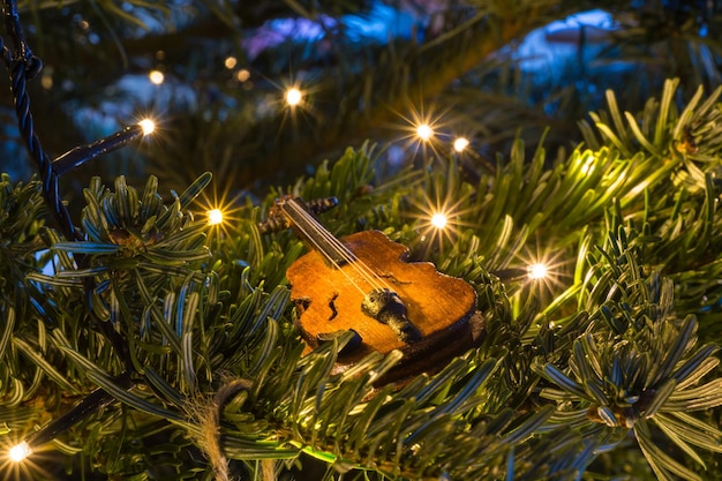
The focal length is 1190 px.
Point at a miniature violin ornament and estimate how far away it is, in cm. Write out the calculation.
Position in the image: (375, 293)
Endpoints: (260, 226), (467, 348)
Span in pixels = sqrt((467 - 260)^2 + (348 - 226)^2) = 240 px
Physical span: about 5.8 cm
Distance from the camera = focal length * physical span / span in pixels = 1190 * 5.8 / 240 = 28.8 cm
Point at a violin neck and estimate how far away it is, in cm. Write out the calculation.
Position in the image: (315, 232)
Endpoints: (284, 201), (345, 262)
Span in pixels = sqrt((345 - 284)^2 + (262 - 201)^2) = 86 px
Physical span: about 2.3 cm
Distance from the camera = focal length * physical span / span in pixels = 1190 * 2.3 / 86 = 31.8 cm
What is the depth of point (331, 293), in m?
0.293
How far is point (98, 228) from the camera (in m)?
0.263
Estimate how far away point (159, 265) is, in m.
0.271
